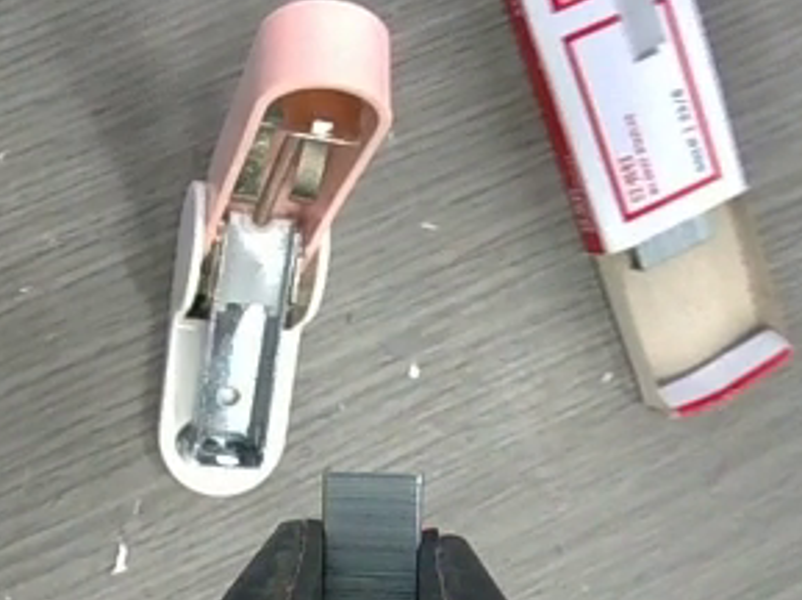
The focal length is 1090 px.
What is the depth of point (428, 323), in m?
0.251
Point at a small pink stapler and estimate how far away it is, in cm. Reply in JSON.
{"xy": [306, 129], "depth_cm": 17.3}
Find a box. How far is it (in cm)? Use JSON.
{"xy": [603, 6], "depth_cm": 23.3}
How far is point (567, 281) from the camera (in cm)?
25.8
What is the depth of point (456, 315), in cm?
25.2
